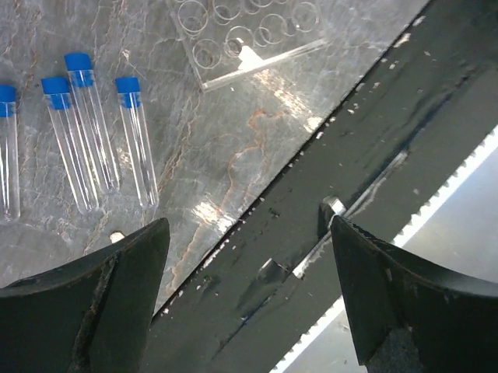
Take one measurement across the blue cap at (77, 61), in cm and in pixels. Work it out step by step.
Actual size ≈ 1.3 cm
Edges: (66, 62), (90, 60)
Size in the image = √((90 − 66)² + (62 − 60)²) = 24 px
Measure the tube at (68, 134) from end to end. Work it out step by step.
Actual size ≈ 8.5 cm
Edges: (52, 78), (91, 211)
Size in the image = √((91 − 52)² + (211 − 78)²) = 139 px
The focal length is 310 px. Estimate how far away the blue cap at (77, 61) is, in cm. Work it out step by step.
Depth = focal length × actual size / size in the image = 310 × 1.3 / 24 = 16.8 cm
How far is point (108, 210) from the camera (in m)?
0.20
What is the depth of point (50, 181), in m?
0.19
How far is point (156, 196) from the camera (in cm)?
20.9
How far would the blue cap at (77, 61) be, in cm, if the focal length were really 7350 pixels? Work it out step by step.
Depth = focal length × actual size / size in the image = 7350 × 1.3 / 24 = 398.1 cm
